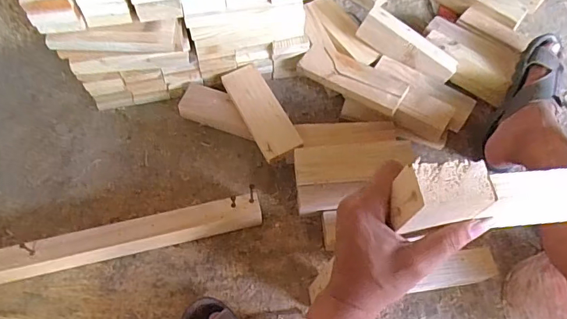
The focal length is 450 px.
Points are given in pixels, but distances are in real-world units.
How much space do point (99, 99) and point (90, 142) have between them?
82mm

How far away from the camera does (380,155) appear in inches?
29.05

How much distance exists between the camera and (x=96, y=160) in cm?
80.7

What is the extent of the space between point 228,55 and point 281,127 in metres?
0.169

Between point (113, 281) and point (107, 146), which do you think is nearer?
point (113, 281)

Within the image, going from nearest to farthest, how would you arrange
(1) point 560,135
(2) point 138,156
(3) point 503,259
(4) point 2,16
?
1. (1) point 560,135
2. (3) point 503,259
3. (2) point 138,156
4. (4) point 2,16

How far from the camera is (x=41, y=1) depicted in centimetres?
62.9

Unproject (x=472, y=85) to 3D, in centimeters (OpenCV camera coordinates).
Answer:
(35.9, -13.9, 84.5)

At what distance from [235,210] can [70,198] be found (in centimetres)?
30.6

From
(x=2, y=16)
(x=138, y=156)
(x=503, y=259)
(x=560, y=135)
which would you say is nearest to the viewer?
(x=560, y=135)

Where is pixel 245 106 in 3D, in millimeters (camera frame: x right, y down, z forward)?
(-66, -94, 785)

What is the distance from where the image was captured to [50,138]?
82.1cm

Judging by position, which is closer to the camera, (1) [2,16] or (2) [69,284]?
(2) [69,284]

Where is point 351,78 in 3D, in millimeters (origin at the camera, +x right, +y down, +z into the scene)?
(121, -145, 798)

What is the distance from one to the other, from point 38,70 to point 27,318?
485mm

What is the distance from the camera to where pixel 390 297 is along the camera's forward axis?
0.356 meters

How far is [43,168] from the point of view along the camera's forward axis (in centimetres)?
79.9

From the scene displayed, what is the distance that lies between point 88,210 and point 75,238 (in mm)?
98

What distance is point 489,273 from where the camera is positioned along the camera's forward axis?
2.078 ft

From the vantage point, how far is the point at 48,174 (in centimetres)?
79.5

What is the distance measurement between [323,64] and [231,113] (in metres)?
0.189

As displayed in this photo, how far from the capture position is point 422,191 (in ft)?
0.997

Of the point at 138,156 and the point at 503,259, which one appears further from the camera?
the point at 138,156
